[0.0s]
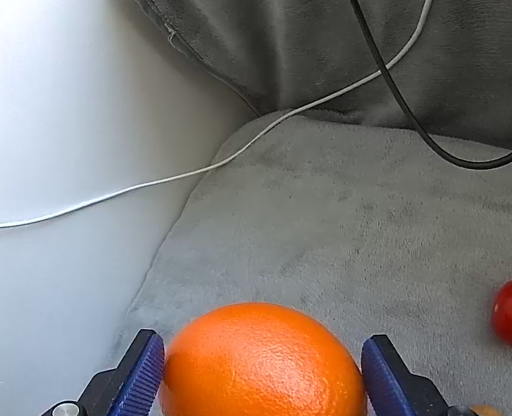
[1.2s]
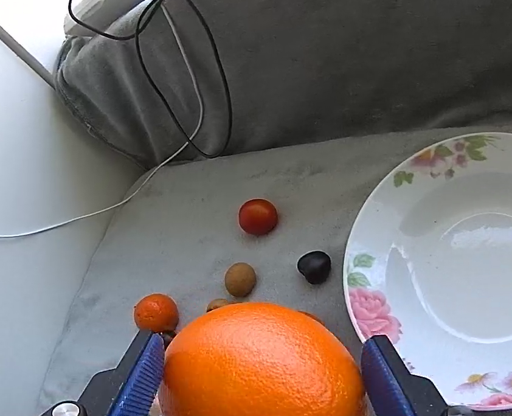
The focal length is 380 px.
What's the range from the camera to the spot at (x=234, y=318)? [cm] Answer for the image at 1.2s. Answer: About 11.8 centimetres
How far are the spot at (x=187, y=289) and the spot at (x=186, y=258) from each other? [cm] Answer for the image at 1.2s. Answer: About 3.7 centimetres
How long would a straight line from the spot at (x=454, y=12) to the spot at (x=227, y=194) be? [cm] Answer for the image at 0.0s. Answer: About 20.9 centimetres
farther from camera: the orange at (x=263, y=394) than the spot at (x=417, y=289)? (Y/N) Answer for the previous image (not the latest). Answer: N
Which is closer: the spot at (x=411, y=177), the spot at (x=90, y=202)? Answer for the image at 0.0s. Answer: The spot at (x=411, y=177)
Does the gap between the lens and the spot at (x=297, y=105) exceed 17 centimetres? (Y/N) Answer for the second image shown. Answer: Y
